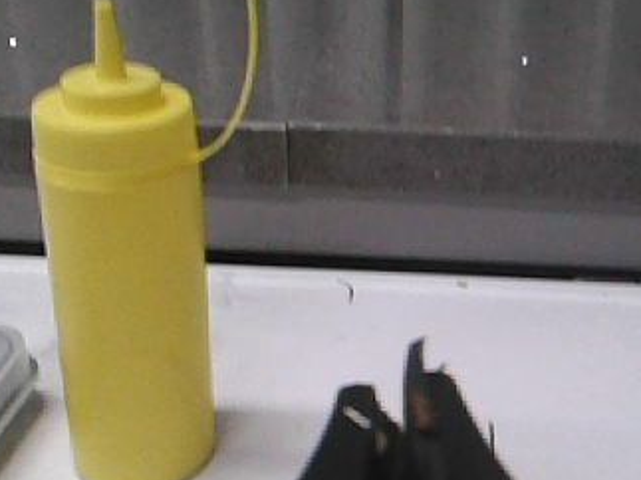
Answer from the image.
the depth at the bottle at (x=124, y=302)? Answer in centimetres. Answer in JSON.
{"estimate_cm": 38.5}
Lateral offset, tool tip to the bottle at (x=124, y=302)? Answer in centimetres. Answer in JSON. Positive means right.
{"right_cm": -10.6}
